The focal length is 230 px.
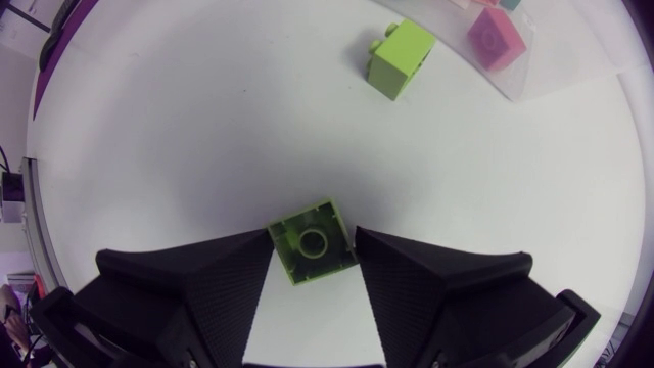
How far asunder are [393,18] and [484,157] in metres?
0.107

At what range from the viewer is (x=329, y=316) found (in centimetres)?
11.5

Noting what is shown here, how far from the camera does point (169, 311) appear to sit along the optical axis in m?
0.040

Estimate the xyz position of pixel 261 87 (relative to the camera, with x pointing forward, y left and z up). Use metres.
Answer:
(0.129, 0.034, 0.050)

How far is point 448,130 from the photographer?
11.7 cm

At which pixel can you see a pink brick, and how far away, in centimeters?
(495, 38), 9.1 centimeters

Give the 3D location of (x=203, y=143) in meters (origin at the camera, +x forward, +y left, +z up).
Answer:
(0.130, 0.070, 0.017)

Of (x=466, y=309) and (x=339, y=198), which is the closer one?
(x=466, y=309)

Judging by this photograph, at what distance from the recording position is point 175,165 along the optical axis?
0.131 m

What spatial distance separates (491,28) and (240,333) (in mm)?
210

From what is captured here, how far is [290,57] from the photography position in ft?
0.423

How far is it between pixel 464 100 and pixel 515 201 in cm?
7.4

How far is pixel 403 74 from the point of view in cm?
9.2

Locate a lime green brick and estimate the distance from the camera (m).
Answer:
(311, 240), 0.115 m

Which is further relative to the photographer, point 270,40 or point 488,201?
point 270,40

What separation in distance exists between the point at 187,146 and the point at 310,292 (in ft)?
0.378

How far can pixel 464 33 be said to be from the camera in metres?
0.119

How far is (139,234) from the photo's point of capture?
0.130 m

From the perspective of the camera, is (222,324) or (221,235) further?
(221,235)
